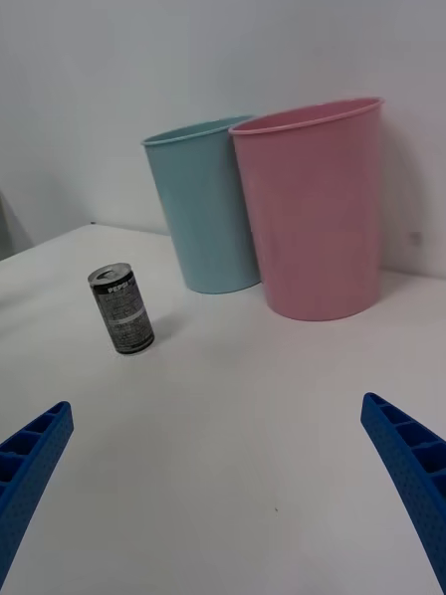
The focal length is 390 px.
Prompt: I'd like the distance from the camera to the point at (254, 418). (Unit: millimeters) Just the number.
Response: 353

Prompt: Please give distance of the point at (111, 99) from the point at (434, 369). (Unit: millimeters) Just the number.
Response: 758

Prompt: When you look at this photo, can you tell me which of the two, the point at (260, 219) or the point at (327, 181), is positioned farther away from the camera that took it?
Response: point at (260, 219)

